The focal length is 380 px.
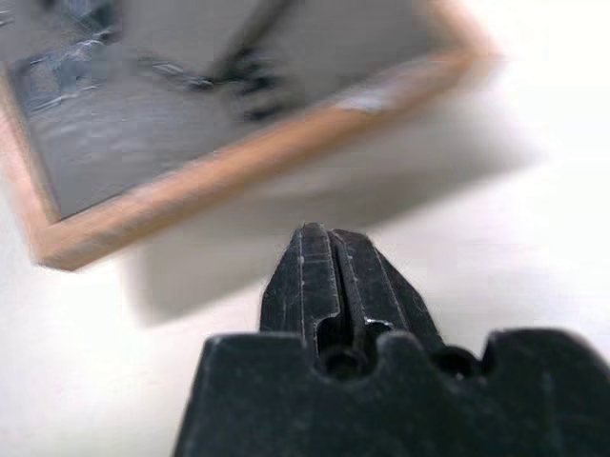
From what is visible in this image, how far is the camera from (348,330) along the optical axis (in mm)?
69

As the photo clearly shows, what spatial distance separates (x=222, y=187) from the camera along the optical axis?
0.403 feet

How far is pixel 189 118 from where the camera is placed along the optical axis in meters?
0.131

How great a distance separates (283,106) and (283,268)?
71mm

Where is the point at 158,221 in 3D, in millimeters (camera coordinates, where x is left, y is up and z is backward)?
(47, 2, -124)

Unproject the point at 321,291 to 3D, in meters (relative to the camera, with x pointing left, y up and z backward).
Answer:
(-0.004, -0.012, -0.071)

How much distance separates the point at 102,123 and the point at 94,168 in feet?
0.059

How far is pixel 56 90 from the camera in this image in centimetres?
13.9

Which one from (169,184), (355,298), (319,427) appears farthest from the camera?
(169,184)

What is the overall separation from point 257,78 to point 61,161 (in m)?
0.074

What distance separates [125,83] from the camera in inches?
5.43

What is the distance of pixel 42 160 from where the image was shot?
0.426 ft

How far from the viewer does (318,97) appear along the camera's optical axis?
0.416 feet

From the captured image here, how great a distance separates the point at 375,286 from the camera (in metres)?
0.073

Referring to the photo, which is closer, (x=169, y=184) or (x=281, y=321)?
(x=281, y=321)

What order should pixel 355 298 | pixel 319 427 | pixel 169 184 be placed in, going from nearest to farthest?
pixel 319 427
pixel 355 298
pixel 169 184

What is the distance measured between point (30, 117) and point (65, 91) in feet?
0.051

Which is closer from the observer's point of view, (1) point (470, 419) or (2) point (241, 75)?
(1) point (470, 419)

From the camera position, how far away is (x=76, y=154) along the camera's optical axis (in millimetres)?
130

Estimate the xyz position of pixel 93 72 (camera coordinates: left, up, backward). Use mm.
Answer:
(78, 59, -141)

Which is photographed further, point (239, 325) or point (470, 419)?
point (239, 325)

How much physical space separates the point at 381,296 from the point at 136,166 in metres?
0.096

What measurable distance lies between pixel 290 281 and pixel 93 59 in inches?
5.03
